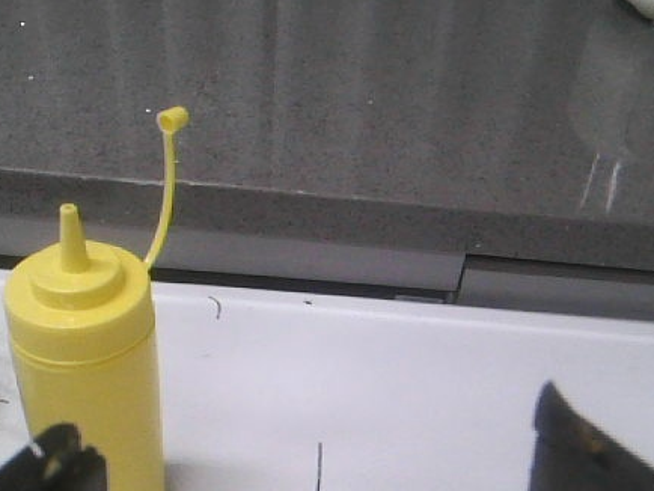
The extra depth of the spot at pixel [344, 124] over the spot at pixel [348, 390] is 4.7 inches.
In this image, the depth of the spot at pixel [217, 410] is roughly 18.7 inches.
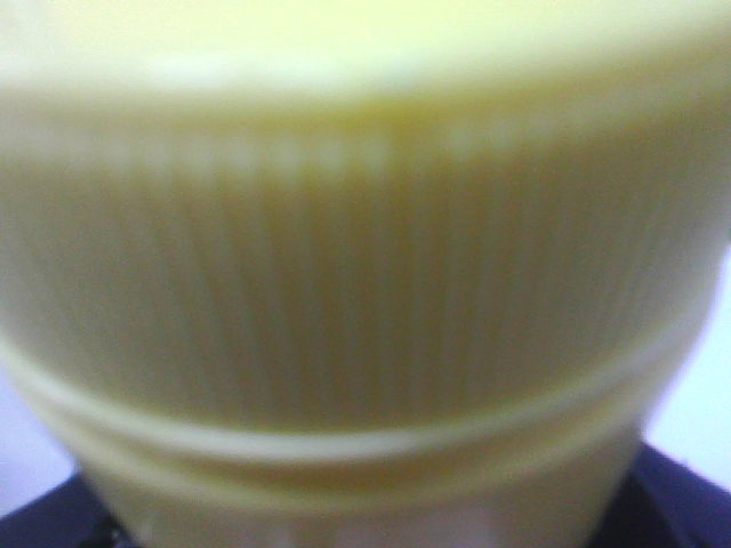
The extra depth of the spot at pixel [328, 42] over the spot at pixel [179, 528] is 3.2 inches.
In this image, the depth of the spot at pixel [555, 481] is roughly 4.2 inches.
